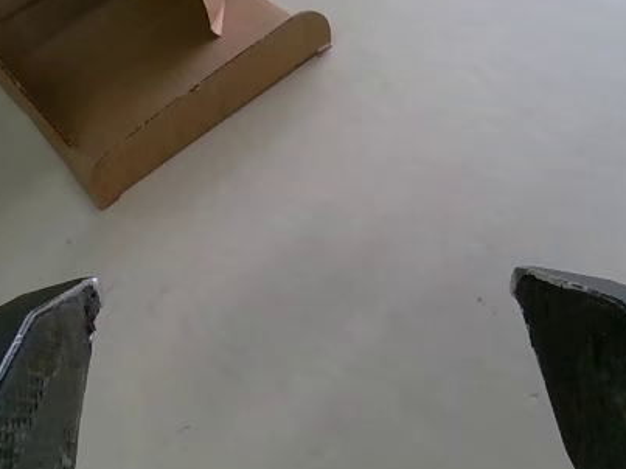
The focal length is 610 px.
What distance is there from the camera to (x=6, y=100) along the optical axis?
0.242 meters

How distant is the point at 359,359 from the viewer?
0.499ft

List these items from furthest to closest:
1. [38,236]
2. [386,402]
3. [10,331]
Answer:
[38,236], [386,402], [10,331]

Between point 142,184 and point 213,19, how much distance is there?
0.257ft

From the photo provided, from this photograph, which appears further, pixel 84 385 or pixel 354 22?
pixel 354 22

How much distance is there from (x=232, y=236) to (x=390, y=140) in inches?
2.30

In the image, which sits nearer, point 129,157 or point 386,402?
point 386,402

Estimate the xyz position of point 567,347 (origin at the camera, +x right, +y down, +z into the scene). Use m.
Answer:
(0.037, 0.016, 0.090)

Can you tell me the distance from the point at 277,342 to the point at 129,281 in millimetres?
52

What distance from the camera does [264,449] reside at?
14.3cm

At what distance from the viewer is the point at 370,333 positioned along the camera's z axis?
0.511 ft

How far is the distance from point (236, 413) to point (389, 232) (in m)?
0.065

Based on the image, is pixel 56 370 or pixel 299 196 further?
pixel 299 196

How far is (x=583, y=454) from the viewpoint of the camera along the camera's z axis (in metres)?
0.085

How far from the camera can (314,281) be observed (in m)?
0.169

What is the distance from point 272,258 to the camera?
0.577ft

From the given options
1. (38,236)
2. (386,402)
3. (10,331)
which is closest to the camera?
(10,331)

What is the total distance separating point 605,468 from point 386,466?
6.1 cm

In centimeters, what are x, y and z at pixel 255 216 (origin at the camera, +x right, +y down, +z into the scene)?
(-1.8, -0.5, 18.7)

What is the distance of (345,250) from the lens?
0.173m

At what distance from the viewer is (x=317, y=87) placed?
0.712ft

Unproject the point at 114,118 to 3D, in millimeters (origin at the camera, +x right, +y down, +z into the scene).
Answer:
(-74, -43, 223)
